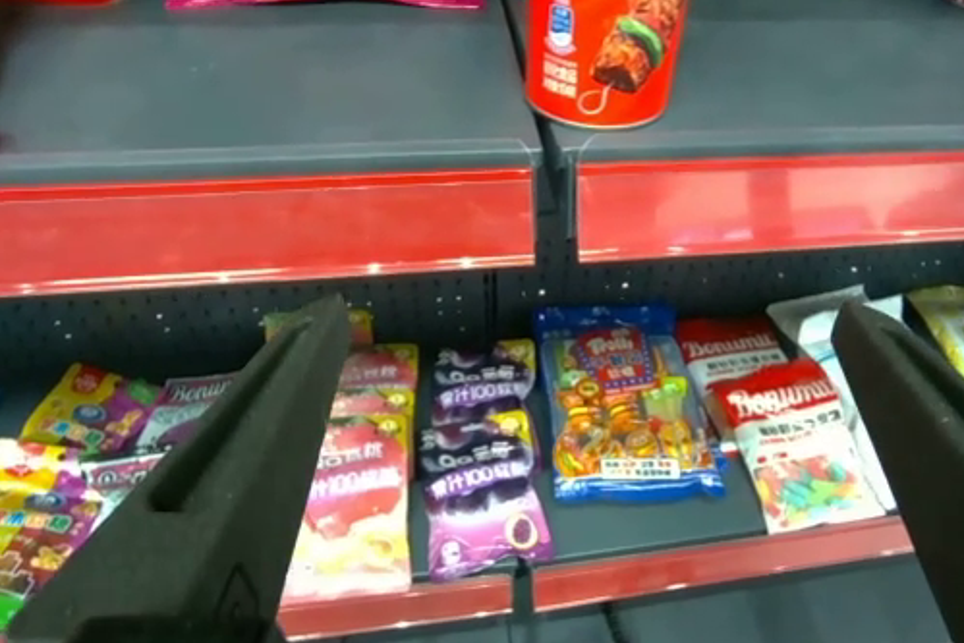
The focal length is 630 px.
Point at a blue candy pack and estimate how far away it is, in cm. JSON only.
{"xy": [632, 454], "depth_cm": 60.4}
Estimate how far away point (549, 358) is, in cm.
67.0
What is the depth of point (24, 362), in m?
0.655
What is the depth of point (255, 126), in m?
0.253
